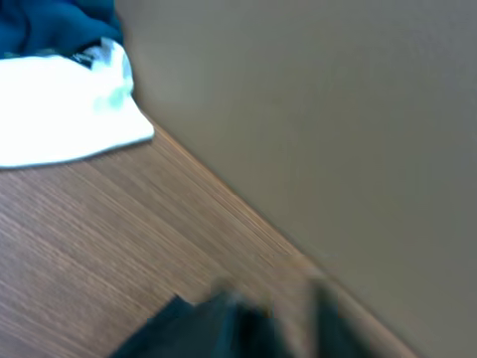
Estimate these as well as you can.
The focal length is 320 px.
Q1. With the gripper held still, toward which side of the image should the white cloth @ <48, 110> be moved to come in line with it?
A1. right

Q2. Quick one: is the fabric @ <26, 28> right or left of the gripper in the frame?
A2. left

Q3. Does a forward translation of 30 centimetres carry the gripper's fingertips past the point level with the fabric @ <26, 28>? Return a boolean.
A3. true

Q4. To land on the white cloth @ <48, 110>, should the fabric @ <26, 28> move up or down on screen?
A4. down

